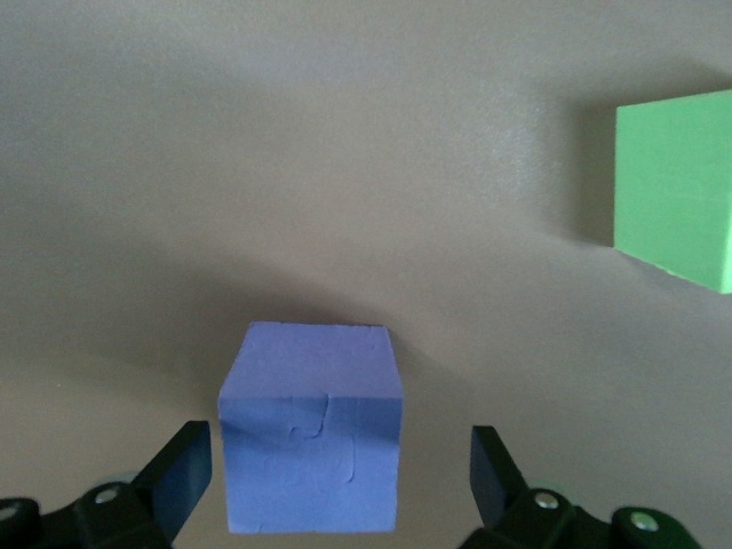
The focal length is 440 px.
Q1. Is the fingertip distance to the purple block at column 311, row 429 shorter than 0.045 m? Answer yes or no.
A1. yes

